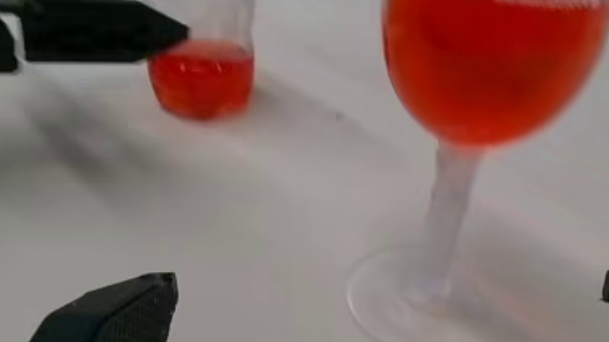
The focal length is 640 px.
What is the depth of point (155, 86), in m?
0.365
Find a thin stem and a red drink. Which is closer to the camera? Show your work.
Thin stem: pixel (457, 166), depth ≈ 21.9 cm
Red drink: pixel (492, 29), depth ≈ 16.7 cm
Depths: 16.7 < 21.9
Closer: red drink
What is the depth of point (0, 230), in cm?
27.9
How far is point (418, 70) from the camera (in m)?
0.183
